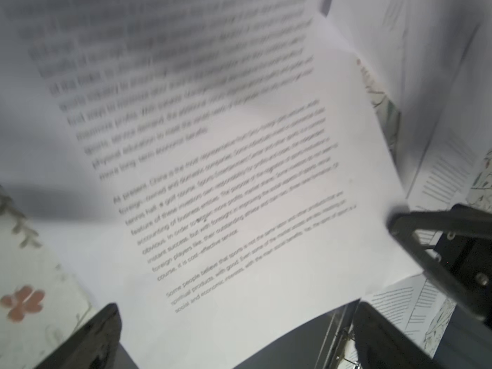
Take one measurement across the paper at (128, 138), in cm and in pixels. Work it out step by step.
Actual span ≈ 18.0 cm
Edge pixels: (15, 200), (316, 37)
Apparent span = sqrt((316 - 15)^2 + (200 - 37)^2) = 342 px
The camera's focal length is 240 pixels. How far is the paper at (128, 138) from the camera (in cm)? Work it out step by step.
Depth = focal length * actual span / apparent span = 240 * 18.0 / 342 = 12.6 cm
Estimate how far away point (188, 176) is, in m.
0.135
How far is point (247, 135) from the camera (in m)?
0.147
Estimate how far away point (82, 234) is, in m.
0.116
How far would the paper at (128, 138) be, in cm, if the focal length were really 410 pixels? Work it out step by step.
Depth = focal length * actual span / apparent span = 410 * 18.0 / 342 = 21.6 cm
